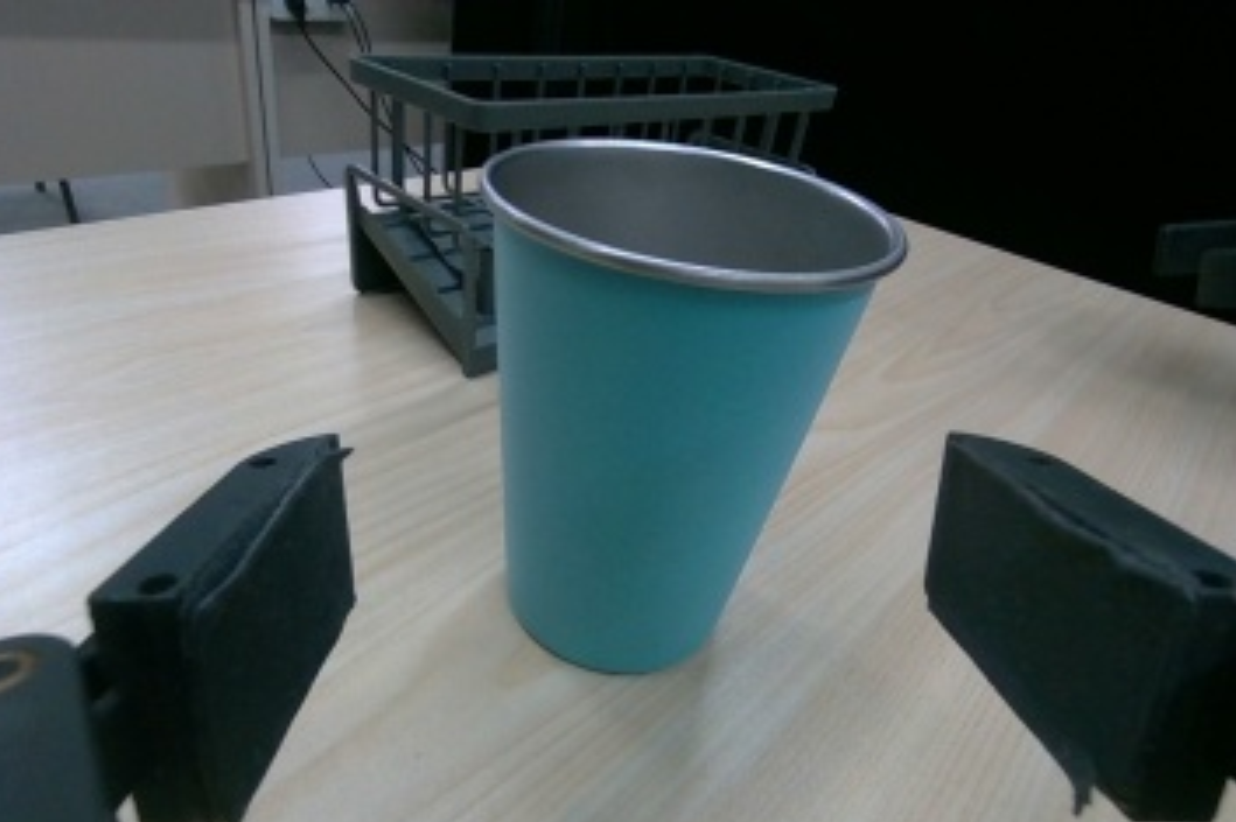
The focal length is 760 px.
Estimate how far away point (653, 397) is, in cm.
13.8
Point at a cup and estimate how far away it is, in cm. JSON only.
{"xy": [681, 411], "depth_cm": 13.9}
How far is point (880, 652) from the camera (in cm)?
20.5
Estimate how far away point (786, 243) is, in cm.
18.3
